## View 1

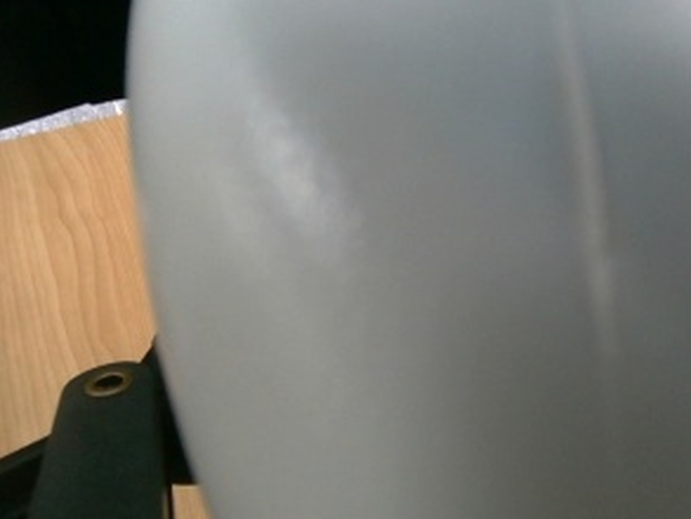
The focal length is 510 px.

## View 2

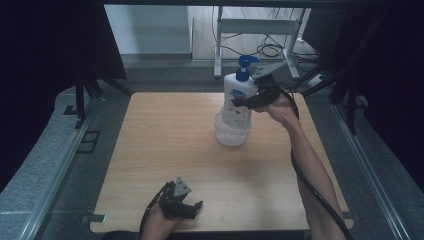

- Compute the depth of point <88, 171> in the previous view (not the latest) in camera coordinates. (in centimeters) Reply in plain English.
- Close to 46.3cm.
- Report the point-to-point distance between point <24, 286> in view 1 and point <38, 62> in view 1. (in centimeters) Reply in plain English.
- I get 100.2cm.
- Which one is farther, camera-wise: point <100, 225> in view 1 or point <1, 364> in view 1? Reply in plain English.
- Point <100, 225> in view 1 is more distant.
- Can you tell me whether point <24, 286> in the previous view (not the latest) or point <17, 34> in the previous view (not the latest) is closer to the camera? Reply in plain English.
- That would be point <24, 286> in the previous view (not the latest).
